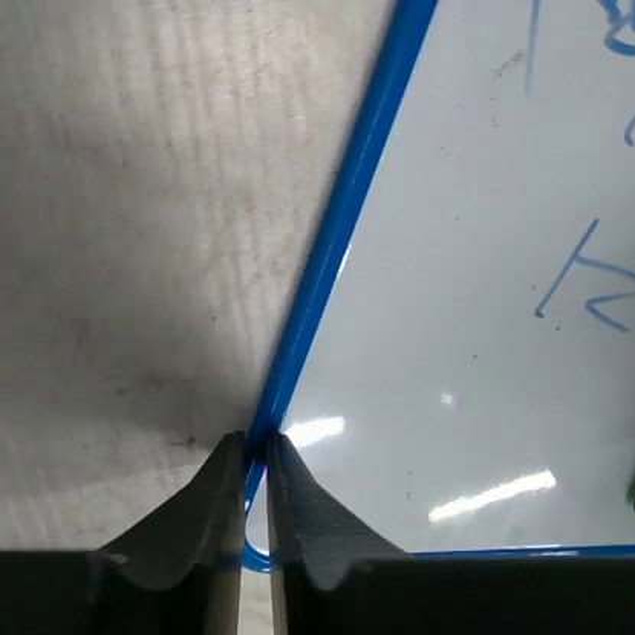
Input: Determine if the end effector, advanced 62 millimetres along its pointing direction, would still be short of the whiteboard at (548,244). (Y/N)
Output: N
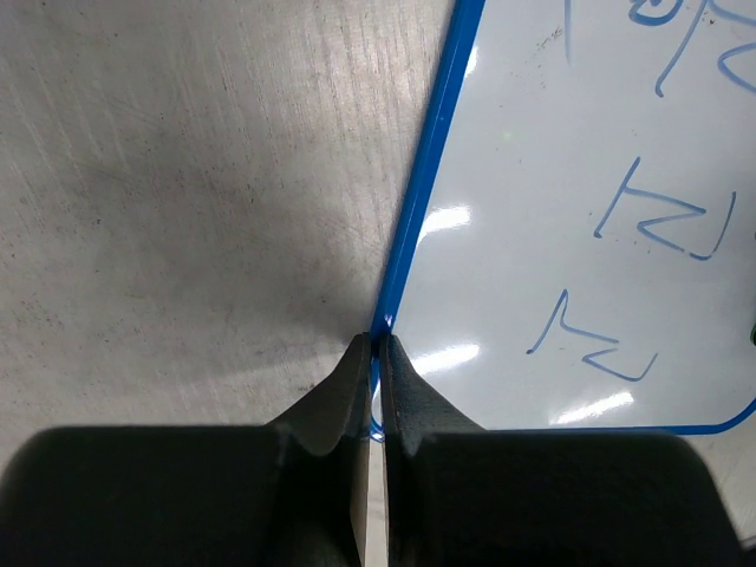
Input: Determine if the end effector, advanced 41 millimetres along its pointing direction, would still be short of the whiteboard at (581,286). (Y/N)
Output: N
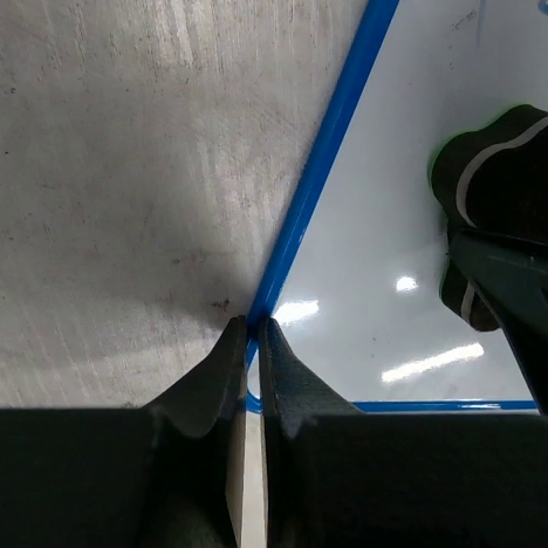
Input: Determine if the end effector, advanced 80 millimetres along its pointing direction, would still be short of the whiteboard at (467,53). (Y/N)
Output: N
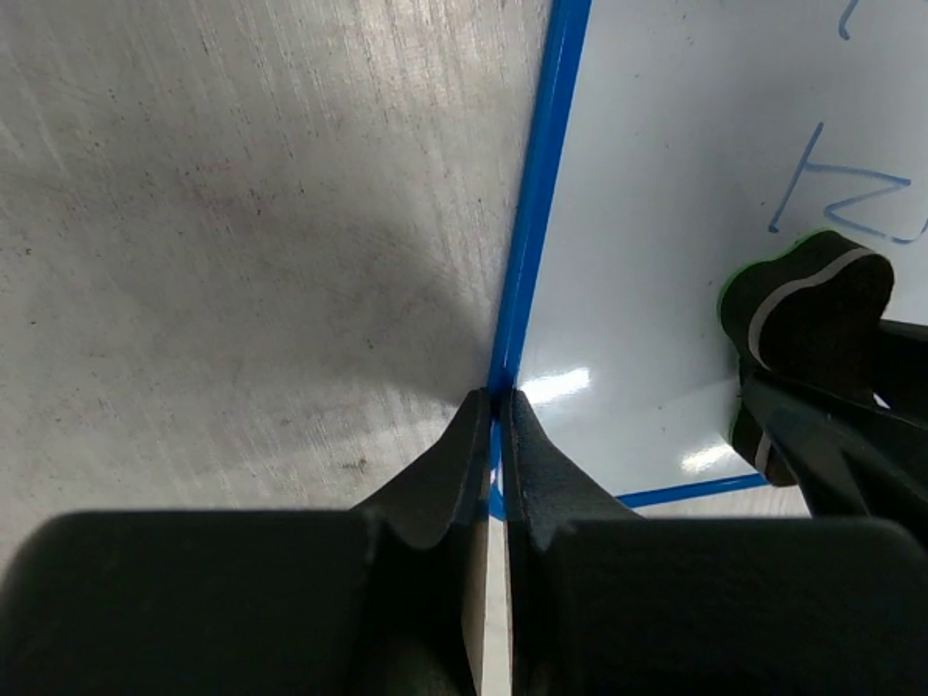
Input: Determine if the end effector, advanced 20 millimetres along its pointing direction, would still be short of the whiteboard at (773,95). (Y/N)
Output: Y
